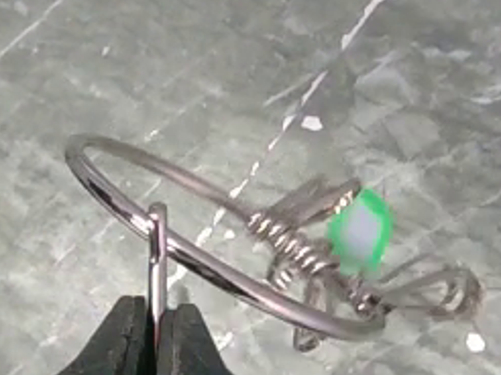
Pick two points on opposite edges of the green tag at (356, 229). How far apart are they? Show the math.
Physical size ≈ 2.4 cm
Edges: (333, 220), (387, 243)
Apparent size = √((387 − 333)² + (243 − 220)²) = 59 px
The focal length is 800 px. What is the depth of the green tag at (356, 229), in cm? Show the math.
Distance from the camera = focal length × physical size ÷ apparent size = 800 × 2.4 ÷ 59 = 32.5 cm
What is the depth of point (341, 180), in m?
0.340
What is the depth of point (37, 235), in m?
0.390
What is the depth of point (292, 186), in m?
0.347
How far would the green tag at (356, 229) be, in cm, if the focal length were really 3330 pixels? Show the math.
Distance from the camera = focal length × physical size ÷ apparent size = 3330 × 2.4 ÷ 59 = 135.5 cm
